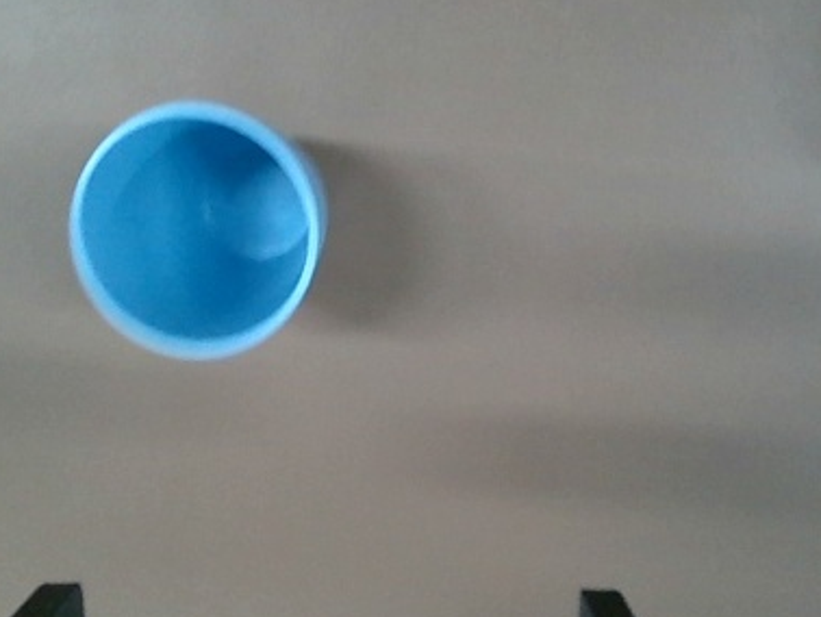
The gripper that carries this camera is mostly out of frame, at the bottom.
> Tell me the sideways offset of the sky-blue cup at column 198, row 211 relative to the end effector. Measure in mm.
70 millimetres left
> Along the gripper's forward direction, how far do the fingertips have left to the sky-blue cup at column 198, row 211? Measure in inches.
7.9 inches
